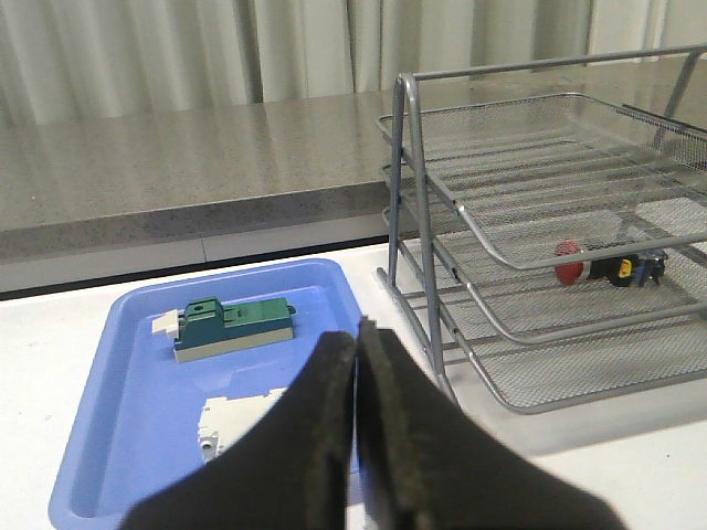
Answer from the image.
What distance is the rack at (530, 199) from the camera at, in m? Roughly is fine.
Roughly 0.47 meters from the viewpoint.
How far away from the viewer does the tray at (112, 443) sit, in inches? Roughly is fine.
Around 18 inches.
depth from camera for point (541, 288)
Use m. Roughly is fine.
Roughly 0.59 meters from the viewpoint.
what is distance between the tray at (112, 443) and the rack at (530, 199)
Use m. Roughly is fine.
~0.41 meters
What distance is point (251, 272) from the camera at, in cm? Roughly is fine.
I'd say 65 centimeters.
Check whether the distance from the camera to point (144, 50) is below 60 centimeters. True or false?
False
